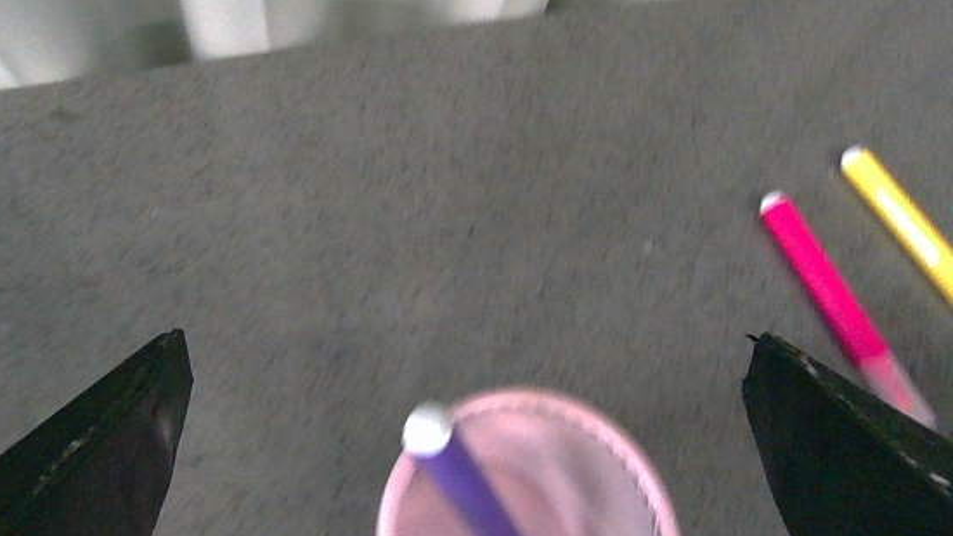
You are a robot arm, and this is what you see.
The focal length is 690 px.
1. Starting above the yellow marker at (x=867, y=172), does the gripper need to move right in the image to reach the cup at (x=527, y=458)?
No.
2. If a loop walks image rows from top to bottom, which of the pink pen at (x=811, y=266) or the yellow marker at (x=867, y=172) does it hit last?
The pink pen.
3. Is the pink pen at (x=811, y=266) closer to the image's left edge than to its right edge?
No.
4. After an up-down flip of the picture, where would the cup at (x=527, y=458) sit relative to the pink pen at (x=811, y=266): right or left?
Left.
5. In standard image coordinates, where y grows downward, which of the cup at (x=527, y=458) or the yellow marker at (x=867, y=172) has the larger y value?
The cup.
